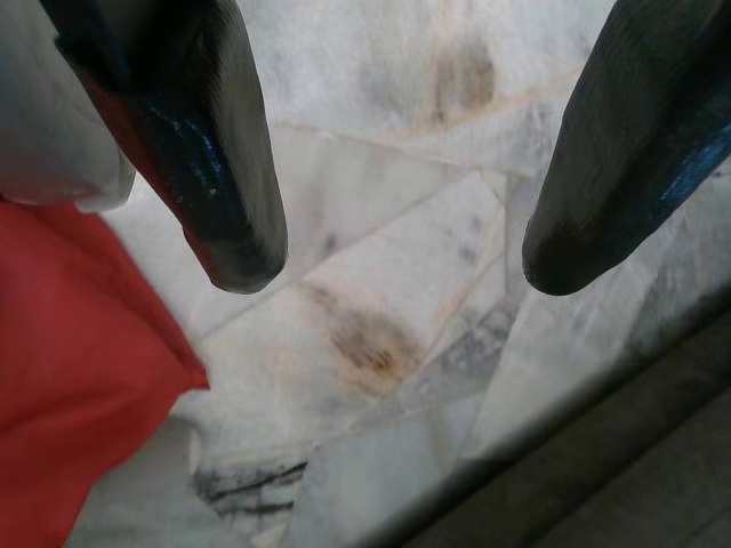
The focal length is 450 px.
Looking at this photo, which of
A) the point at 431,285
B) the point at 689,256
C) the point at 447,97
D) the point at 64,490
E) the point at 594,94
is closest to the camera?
the point at 594,94

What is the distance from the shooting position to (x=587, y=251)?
7.9 cm

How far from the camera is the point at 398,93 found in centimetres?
59.8

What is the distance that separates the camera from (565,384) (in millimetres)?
880

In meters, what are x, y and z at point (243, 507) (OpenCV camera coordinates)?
(-0.203, 0.370, 0.725)

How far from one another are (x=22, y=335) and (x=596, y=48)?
1.583 ft

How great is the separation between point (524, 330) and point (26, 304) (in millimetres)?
717

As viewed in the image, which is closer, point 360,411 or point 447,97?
point 447,97

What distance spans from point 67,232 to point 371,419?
518mm

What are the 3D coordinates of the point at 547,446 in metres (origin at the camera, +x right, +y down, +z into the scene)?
(0.314, 0.296, 0.789)

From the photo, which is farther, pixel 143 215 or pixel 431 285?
pixel 431 285

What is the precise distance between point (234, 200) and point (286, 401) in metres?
0.67

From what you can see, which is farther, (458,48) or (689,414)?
(689,414)

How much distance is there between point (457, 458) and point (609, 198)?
2.855 ft

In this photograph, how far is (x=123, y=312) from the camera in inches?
19.66

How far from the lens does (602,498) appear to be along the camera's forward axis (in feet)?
2.35

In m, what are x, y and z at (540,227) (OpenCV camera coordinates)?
(0.036, -0.011, 0.094)

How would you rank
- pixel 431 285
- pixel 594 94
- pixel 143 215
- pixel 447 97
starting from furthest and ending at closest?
pixel 431 285
pixel 447 97
pixel 143 215
pixel 594 94

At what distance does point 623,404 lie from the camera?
2.608 ft

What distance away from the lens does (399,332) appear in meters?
0.72

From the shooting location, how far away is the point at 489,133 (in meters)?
0.66

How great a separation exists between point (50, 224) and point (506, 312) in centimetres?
65.8

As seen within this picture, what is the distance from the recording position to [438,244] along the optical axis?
0.69 m
